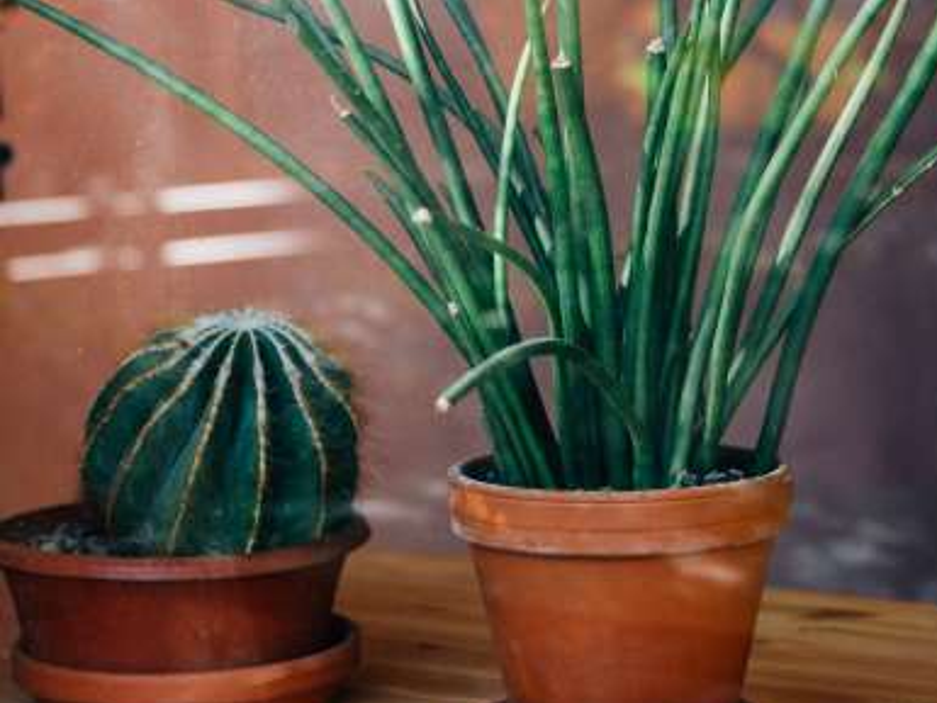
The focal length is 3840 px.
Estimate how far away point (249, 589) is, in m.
1.67
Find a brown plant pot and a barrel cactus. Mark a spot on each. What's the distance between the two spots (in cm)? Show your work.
Brown plant pot: pixel (621, 604), depth ≈ 153.7 cm
Barrel cactus: pixel (222, 439), depth ≈ 166.4 cm
Difference in the image plane ≈ 18.0 cm
Depth difference = 166.4 - 153.7 = 12.7 cm
Distance = √(difference in the image plane² + depth difference²) = √(18.0² + 12.7²) = 22.0 cm
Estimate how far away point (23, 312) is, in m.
2.05
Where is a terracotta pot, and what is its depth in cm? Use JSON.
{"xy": [191, 694], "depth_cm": 165.1}
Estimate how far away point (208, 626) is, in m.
1.67
